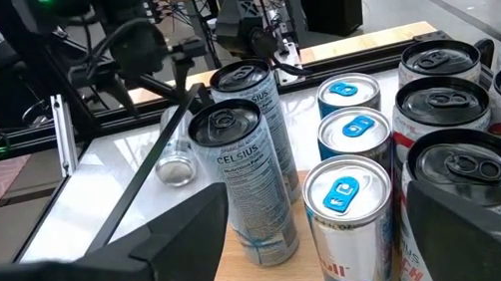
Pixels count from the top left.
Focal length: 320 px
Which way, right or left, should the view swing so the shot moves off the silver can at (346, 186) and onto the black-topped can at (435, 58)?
right
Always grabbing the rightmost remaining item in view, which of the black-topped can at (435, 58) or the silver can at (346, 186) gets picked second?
the silver can
